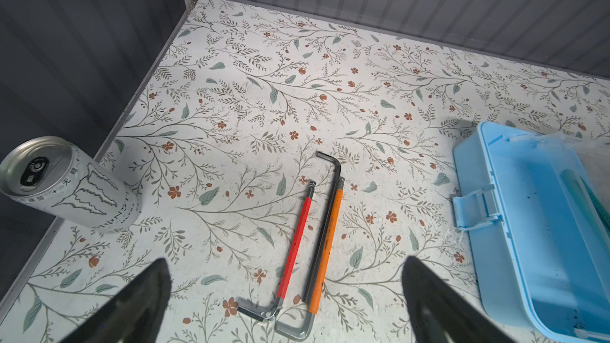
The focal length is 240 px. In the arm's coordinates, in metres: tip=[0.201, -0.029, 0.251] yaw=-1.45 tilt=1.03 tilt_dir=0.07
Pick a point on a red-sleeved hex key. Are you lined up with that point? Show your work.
Red-sleeved hex key: pixel (298, 235)
Spot straight below the gripper: (265, 289)
Error right in the picture: about 0.041 m
Error up in the picture: about 0.059 m
Picture right, in the arm's axes = (cos(yaw), sin(yaw)) = (cos(-1.45), sin(-1.45)) = (0.121, -0.993)
Picture up, in the arm's axes = (-sin(yaw), cos(yaw)) = (0.993, 0.121)
Move = error right * picture right + error up * picture up = 0.041 * (0.121, -0.993) + 0.059 * (0.993, 0.121) = (0.064, -0.034) m
New position = tip + move = (0.201, -0.029) + (0.064, -0.034) = (0.265, -0.063) m
Length of the move = sqrt(0.064^2 + (-0.034)^2) = 0.072 m
Lined up (within 0.02 m)? 0.072 >= 0.02, so no
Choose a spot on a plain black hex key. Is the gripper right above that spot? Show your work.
Plain black hex key: pixel (327, 216)
Spot straight below the gripper: (265, 289)
Error right in the picture: about 0.086 m
Error up in the picture: about 0.084 m
Picture right, in the arm's axes = (cos(yaw), sin(yaw)) = (cos(-1.45), sin(-1.45)) = (0.121, -0.993)
Picture up, in the arm's axes = (-sin(yaw), cos(yaw)) = (0.993, 0.121)
Move = error right * picture right + error up * picture up = 0.086 * (0.121, -0.993) + 0.084 * (0.993, 0.121) = (0.094, -0.075) m
New position = tip + move = (0.201, -0.029) + (0.094, -0.075) = (0.295, -0.104) m
Length of the move = sqrt(0.094^2 + (-0.075)^2) = 0.120 m
Lined up (within 0.02 m)? 0.120 >= 0.02, so no
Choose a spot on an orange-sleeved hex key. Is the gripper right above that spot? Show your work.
Orange-sleeved hex key: pixel (328, 242)
Spot straight below the gripper: (265, 289)
Error right in the picture: about 0.084 m
Error up in the picture: about 0.051 m
Picture right, in the arm's axes = (cos(yaw), sin(yaw)) = (cos(-1.45), sin(-1.45)) = (0.121, -0.993)
Picture up, in the arm's axes = (-sin(yaw), cos(yaw)) = (0.993, 0.121)
Move = error right * picture right + error up * picture up = 0.084 * (0.121, -0.993) + 0.051 * (0.993, 0.121) = (0.061, -0.077) m
New position = tip + move = (0.201, -0.029) + (0.061, -0.077) = (0.262, -0.106) m
Length of the move = sqrt(0.061^2 + (-0.077)^2) = 0.098 m
Lined up (within 0.02 m)? 0.098 >= 0.02, so no
